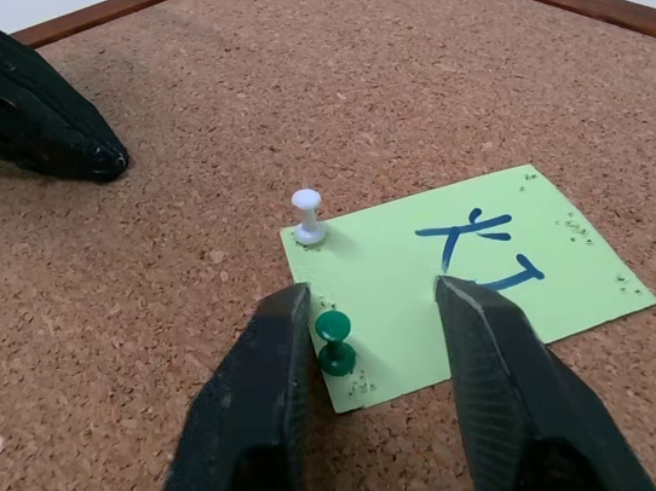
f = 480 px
**Question:** If I'm looking through this camera, how far away is the green pushpin seen at (335, 345) (mm)?
**Answer:** That's 97mm.

**Question:** At what distance from the camera does the white pushpin seen at (306, 214) appear (mm)?
**Answer:** It's roughly 114mm from the lens.

**Question:** Does the camera see the spot at (322, 123) at a greater distance than the spot at (625, 298)? (yes/no)
**Answer:** yes

